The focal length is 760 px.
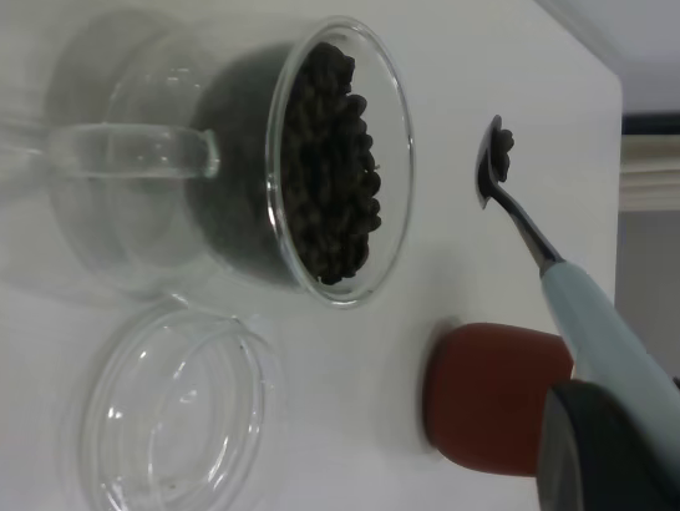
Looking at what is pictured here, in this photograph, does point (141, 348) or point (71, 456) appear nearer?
point (71, 456)

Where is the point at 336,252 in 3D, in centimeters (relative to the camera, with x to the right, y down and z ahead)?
(-0.1, -0.1, 24.8)

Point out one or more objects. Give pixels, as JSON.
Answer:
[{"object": "blue spoon", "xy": [608, 330]}]

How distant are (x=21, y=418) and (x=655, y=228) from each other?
1.498m

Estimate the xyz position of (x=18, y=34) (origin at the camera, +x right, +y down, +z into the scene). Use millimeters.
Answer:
(-94, -65, 225)

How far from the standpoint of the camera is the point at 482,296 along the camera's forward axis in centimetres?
56.4

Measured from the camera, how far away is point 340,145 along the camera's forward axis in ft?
0.821

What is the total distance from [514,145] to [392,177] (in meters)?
0.225

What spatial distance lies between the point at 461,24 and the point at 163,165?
0.343m

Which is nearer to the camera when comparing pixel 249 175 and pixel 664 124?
pixel 249 175

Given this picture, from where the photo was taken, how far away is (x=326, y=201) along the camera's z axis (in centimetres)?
24.5

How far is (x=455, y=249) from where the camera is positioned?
0.516 m

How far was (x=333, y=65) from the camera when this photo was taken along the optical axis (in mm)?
244

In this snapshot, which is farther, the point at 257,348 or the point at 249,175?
the point at 257,348

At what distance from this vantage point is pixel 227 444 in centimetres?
31.4

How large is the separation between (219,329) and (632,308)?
146.4 cm

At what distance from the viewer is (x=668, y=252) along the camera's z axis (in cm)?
153.5

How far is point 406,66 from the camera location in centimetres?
44.4
